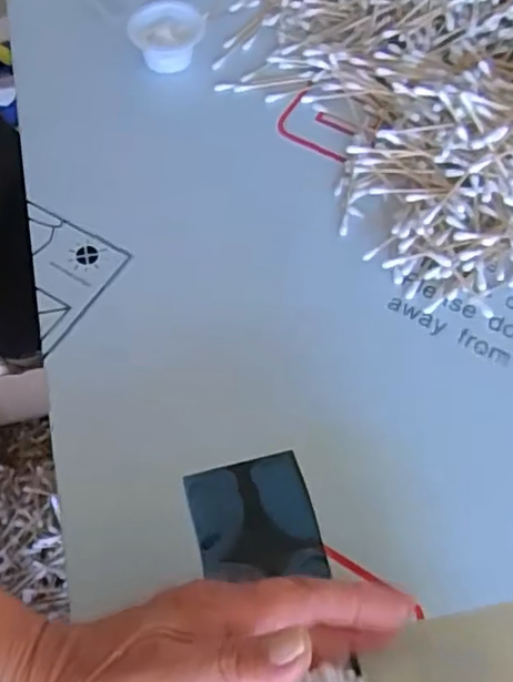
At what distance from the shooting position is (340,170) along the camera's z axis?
0.462 metres

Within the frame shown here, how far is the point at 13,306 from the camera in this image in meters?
0.587

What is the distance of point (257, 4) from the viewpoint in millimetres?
536

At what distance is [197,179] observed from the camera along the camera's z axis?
470 mm

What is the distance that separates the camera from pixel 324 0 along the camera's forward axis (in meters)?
0.526

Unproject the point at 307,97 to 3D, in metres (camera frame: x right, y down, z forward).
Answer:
(0.035, -0.172, 0.495)

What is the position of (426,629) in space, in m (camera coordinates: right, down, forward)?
(0.077, 0.131, 0.347)

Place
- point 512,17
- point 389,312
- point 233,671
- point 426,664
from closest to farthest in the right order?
point 233,671 → point 426,664 → point 389,312 → point 512,17

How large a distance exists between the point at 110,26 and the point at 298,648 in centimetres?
47.0

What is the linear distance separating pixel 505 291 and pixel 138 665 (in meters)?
0.290

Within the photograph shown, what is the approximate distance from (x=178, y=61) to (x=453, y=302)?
0.840 feet

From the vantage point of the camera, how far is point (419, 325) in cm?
42.0

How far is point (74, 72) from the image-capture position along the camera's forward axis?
50.9cm

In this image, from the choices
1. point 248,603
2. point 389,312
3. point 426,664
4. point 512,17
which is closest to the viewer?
point 248,603

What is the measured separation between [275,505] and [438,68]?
0.295 metres

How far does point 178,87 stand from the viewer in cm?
50.0

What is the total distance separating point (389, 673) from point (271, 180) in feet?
0.947

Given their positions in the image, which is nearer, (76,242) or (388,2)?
(76,242)

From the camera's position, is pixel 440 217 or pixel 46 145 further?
pixel 46 145

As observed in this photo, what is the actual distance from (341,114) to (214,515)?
289 mm

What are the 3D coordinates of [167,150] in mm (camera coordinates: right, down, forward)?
(-61, -132, 479)

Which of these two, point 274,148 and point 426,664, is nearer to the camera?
point 426,664

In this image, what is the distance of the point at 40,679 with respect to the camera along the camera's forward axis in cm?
25.7
